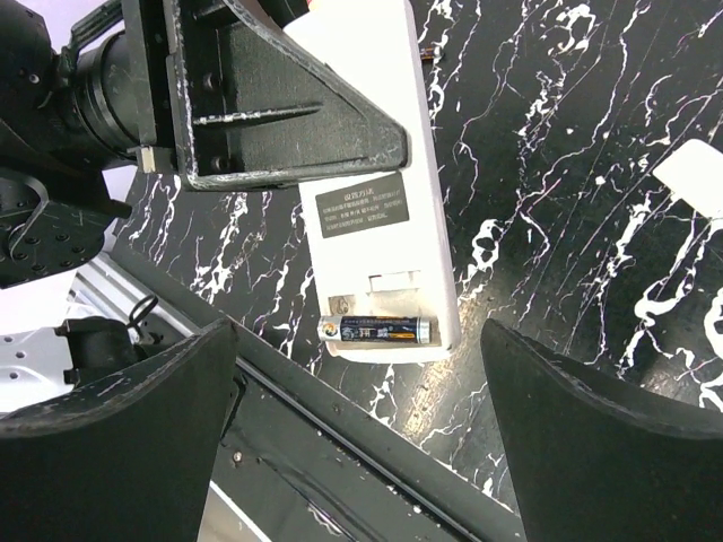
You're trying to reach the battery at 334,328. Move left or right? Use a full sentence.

The lateral correction needed for the battery at 334,328 is to the left.

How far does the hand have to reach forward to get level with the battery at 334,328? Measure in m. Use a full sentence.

Depth-wise, along the approach, the battery at 334,328 lies in front of the fingers by 0.013 meters.

